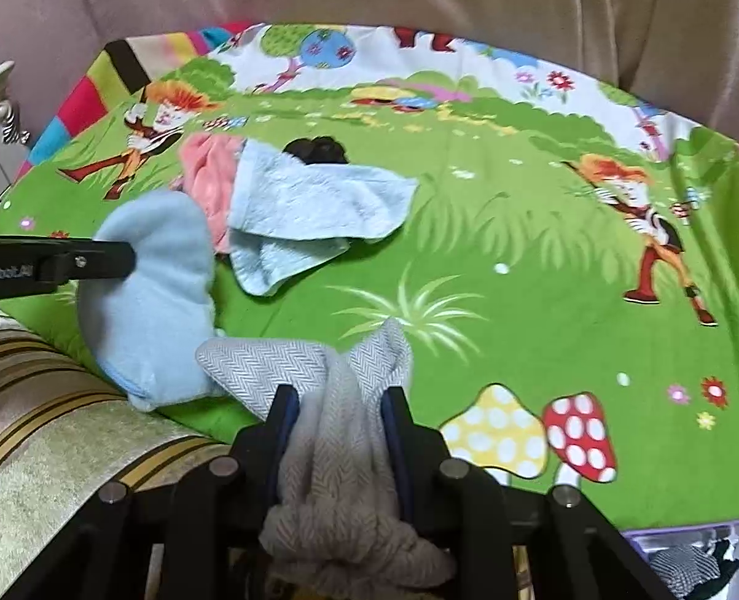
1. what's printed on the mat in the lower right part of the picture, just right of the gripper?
two spotted mushrooms
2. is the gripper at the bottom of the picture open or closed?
partly closed, gripping something
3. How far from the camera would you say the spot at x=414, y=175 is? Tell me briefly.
I'd estimate 33.9 cm.
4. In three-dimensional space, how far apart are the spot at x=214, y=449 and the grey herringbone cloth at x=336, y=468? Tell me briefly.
That's roughly 11.1 cm.
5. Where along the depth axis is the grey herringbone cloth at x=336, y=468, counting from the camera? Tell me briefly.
Estimated at 8.7 cm.
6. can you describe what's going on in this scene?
a black gripper is holding a grey patterned cloth over a bright green mat printed with cartoon characters and plants. some blue and pink fabric items lie on the mat, and another black gripper arm reaches in from the left. there's striped upholstery at the lower left and a brownish curtain or cover behind.
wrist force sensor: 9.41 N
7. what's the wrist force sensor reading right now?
the wrist force sensor reads 9.41 N.
